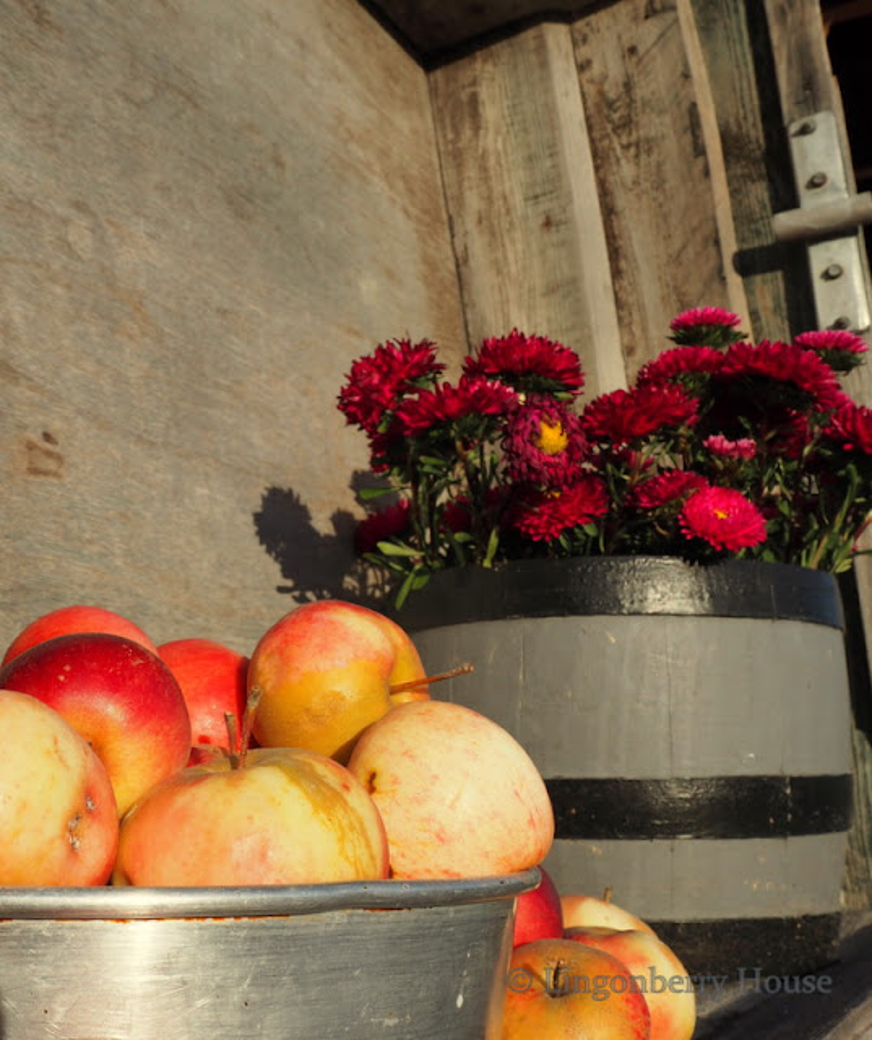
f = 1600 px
closer one? the painted wooden barrel at (673, 736) / the metal bracket on wood
Answer:
the painted wooden barrel
I'd like the distance from the camera to the barrel rim at (622, 592). Round it. Write numbers in words.
Answer:
eighty-three centimetres
the spot at pixel (494, 611) or the weathered wood plank at (528, 197) nearer to camera
Answer:
the spot at pixel (494, 611)
